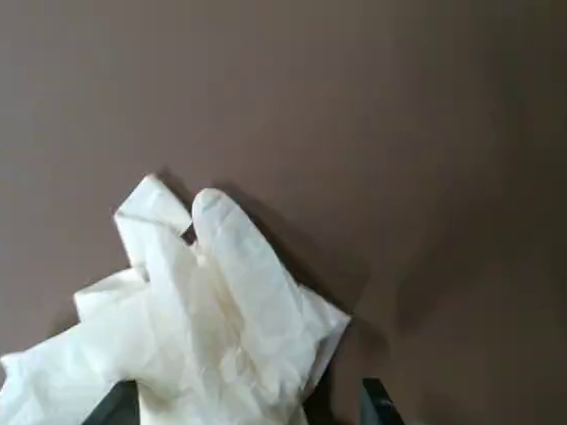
### Measure the gap from the fingertips to the disposable gloves near (222,338).
A: 2 cm
B: 5 cm
A

